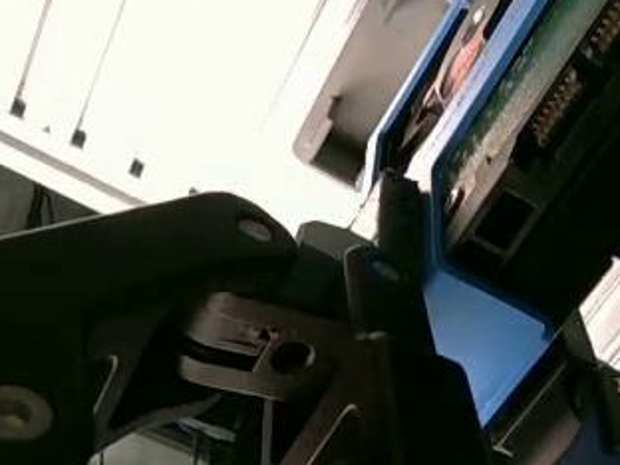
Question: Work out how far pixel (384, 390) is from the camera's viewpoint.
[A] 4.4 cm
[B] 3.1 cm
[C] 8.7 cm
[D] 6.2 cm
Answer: [C] 8.7 cm

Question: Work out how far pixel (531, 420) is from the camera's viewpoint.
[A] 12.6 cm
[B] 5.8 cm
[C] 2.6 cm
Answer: [A] 12.6 cm

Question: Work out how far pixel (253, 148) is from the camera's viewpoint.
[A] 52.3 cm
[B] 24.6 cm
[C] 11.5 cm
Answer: [A] 52.3 cm

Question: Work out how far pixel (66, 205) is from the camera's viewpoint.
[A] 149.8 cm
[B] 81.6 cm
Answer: [A] 149.8 cm

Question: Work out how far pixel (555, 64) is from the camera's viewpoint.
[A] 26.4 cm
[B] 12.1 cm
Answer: [B] 12.1 cm

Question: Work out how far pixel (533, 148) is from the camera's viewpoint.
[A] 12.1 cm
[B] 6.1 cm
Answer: [A] 12.1 cm

